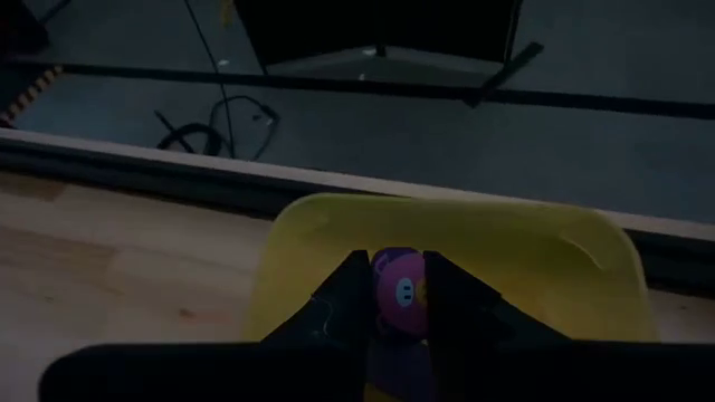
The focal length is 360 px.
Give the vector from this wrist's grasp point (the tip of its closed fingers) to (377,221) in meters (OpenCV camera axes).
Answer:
(-0.004, -0.011, 0.042)

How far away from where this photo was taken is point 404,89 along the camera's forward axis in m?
1.449

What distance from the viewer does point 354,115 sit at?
1.422 metres

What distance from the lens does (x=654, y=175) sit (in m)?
1.100

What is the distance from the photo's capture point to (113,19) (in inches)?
84.87

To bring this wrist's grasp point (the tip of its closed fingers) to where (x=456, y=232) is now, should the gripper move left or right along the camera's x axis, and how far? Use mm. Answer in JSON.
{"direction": "right", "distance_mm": 29}

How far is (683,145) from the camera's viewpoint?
1.137 metres

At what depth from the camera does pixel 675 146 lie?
3.737ft

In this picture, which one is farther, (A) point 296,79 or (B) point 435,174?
(A) point 296,79

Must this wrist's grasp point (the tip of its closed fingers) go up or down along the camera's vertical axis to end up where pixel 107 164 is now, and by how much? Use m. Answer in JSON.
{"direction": "up", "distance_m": 0.046}

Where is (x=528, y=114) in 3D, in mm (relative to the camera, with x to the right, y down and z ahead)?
(604, -321, 1295)

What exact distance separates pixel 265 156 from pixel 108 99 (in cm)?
96.7

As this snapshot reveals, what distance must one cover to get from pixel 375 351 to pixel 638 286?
9.0 centimetres

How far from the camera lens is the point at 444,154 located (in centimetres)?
126.5

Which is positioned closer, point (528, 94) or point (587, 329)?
point (587, 329)

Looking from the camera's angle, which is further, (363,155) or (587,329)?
(363,155)

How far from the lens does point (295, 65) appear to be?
1.553 meters

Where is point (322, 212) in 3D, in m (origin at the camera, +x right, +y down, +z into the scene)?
(-0.016, 0.004, 0.150)

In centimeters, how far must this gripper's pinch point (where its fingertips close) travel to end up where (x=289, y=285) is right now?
5.4

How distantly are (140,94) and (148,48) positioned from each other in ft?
1.260

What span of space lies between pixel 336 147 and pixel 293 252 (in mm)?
1227

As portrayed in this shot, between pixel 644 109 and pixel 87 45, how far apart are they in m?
2.715

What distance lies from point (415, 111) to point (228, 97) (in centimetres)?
82.9

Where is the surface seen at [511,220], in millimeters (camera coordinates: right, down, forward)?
(59, 7, 142)

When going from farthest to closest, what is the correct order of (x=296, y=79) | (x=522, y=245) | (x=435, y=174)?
(x=296, y=79) > (x=435, y=174) > (x=522, y=245)

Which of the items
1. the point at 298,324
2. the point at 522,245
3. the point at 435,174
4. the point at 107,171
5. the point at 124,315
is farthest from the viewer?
the point at 435,174

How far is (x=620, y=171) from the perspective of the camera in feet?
3.701
